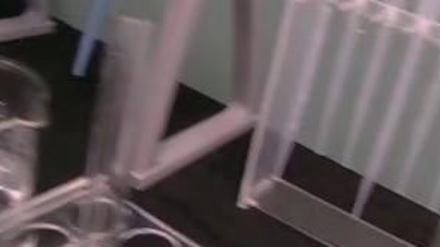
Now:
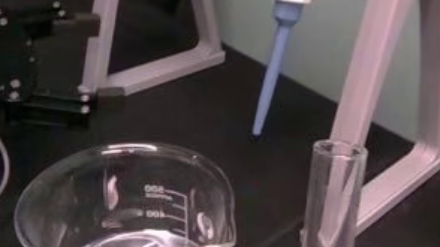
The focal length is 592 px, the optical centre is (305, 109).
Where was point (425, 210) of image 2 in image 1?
[234, 157]
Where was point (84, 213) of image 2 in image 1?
out of view
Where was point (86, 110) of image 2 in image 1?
out of view
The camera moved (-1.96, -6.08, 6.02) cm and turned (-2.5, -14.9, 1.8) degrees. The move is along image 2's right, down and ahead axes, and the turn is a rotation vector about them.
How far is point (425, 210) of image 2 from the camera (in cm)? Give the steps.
In image 1: (234, 157)
Lens distortion: small
With the camera's turn undone = (234, 157) rotated by (2.5, 14.9, -1.8) degrees = (390, 131)
Disparity in y = 131 - 210 = -79 px
Pixels from centre = 131 - 109 = 22 px
Depth = (focal length * move down - pixels from centre * move ahead) / disparity = (592 * (-6.08) - 22 * 6.02) / (-79) = (-3599.36 - 132.44) / (-79) = -3731.8 / (-79) = 47.2 cm
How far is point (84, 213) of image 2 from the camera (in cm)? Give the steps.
In image 1: out of view, so can't triangulate
Depth by eye ~ 30.4 cm
